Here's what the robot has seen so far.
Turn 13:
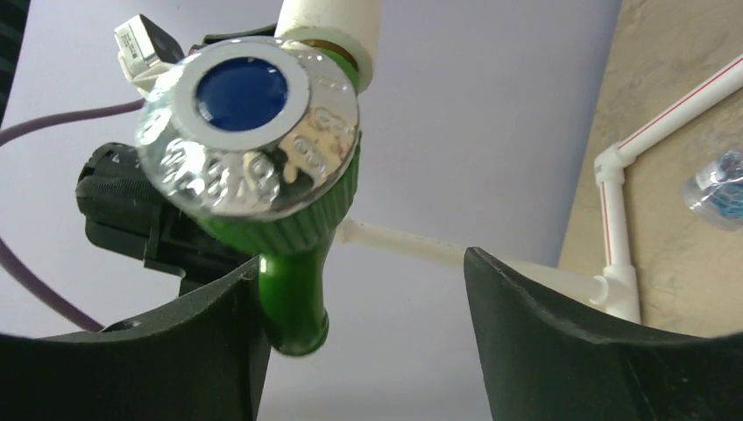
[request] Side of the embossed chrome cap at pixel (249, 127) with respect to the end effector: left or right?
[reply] left
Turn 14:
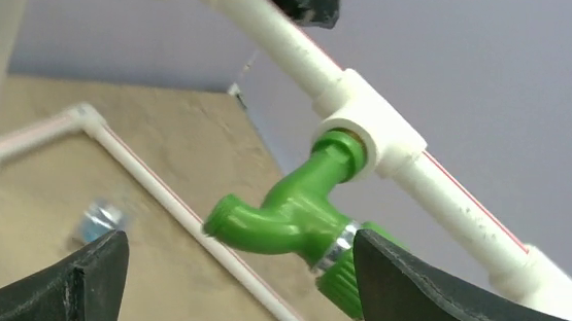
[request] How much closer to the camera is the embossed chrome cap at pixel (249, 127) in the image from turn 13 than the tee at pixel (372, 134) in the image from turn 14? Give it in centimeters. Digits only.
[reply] 15.4
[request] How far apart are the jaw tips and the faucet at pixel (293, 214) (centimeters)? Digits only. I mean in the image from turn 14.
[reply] 4.4
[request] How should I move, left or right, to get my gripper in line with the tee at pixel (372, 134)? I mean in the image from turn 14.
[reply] right
